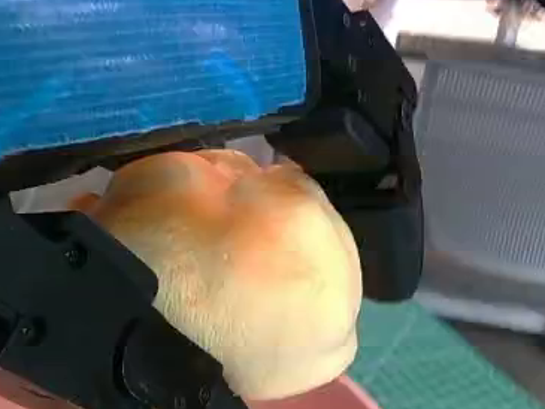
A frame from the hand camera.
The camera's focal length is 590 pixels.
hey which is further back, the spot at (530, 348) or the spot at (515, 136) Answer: The spot at (530, 348)
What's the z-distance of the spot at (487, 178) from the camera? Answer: 98.7 cm
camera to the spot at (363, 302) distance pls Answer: 46.1 cm
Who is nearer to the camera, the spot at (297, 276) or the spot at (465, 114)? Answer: The spot at (297, 276)
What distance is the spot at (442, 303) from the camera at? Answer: 157.5 cm
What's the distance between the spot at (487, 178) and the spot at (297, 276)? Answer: 94.5 cm
